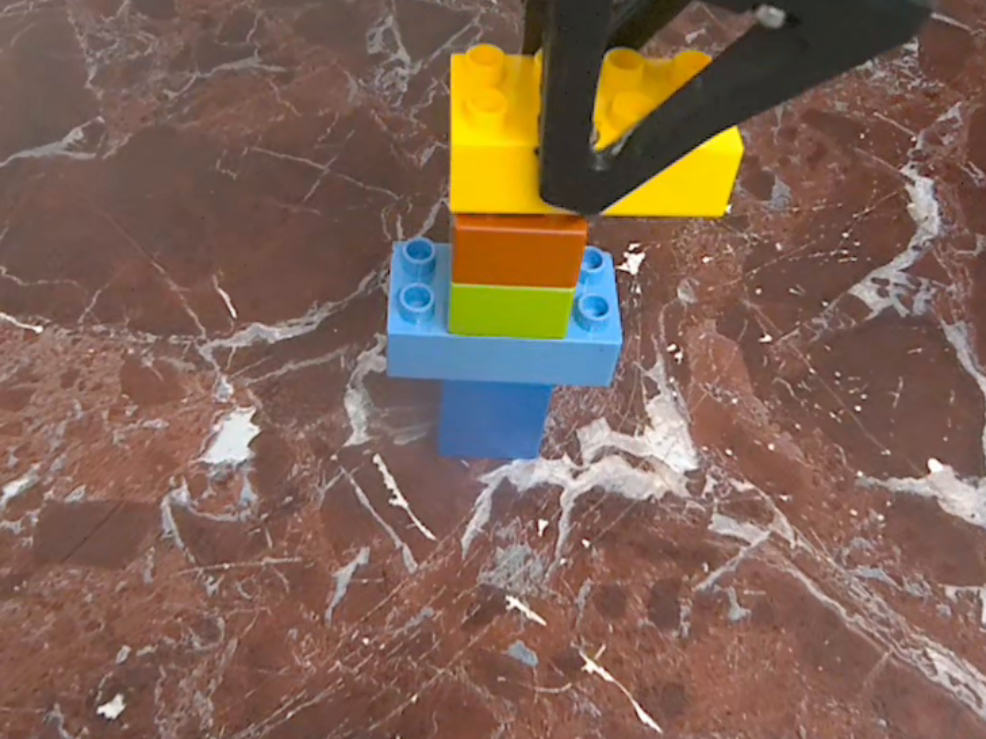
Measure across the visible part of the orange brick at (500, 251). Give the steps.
Actual span: about 3.1 cm
Edges: (455, 251), (583, 251)
Apparent span = 583 - 455 = 128 px
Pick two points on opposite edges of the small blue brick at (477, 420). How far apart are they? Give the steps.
Actual span: about 3.2 cm
Edges: (440, 418), (545, 425)
Apparent span = sqrt((545 - 440)^2 + (425 - 418)^2) = 105 px
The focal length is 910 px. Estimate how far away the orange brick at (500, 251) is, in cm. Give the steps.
Distance from the camera = focal length * actual span / apparent span = 910 * 3.1 / 128 = 22.0 cm
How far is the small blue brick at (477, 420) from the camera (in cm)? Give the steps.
Distance from the camera = focal length * actual span / apparent span = 910 * 3.2 / 105 = 27.7 cm
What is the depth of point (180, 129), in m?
0.369
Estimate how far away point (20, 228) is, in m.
0.330
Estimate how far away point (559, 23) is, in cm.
15.8
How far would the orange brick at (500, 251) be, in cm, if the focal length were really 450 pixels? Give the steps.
Distance from the camera = focal length * actual span / apparent span = 450 * 3.1 / 128 = 10.9 cm
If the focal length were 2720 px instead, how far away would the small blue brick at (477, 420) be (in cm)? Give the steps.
Distance from the camera = focal length * actual span / apparent span = 2720 * 3.2 / 105 = 82.9 cm
